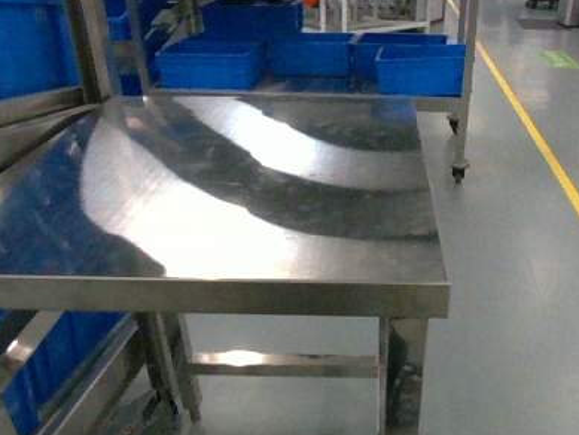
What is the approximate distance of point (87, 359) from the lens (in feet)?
4.204

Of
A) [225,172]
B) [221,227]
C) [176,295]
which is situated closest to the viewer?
[176,295]

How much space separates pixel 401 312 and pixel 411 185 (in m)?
0.234

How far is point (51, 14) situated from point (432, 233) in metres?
0.823

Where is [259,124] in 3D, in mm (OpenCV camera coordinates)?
(-45, -145, 973)

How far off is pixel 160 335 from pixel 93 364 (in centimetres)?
14.6

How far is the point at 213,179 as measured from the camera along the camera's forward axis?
770mm

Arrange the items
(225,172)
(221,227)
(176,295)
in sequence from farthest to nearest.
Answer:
(225,172), (221,227), (176,295)

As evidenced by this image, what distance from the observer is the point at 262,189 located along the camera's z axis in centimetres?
73.2

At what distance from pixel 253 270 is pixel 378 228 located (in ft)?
0.480

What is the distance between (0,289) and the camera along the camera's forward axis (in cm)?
57.5

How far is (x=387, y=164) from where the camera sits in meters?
0.789

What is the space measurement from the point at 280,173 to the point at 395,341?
306mm

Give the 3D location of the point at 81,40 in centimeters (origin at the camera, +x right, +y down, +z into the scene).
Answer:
(-34.7, -29.4, 107.9)

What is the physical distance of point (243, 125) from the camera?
0.976 metres

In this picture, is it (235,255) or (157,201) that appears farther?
(157,201)

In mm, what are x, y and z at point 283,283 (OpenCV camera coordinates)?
(-5, 59, 533)

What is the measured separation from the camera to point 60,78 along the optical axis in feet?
3.724

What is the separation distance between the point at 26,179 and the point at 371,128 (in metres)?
0.484

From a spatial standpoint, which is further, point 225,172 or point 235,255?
point 225,172

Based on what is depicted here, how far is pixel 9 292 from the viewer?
575mm

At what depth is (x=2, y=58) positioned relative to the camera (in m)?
0.979
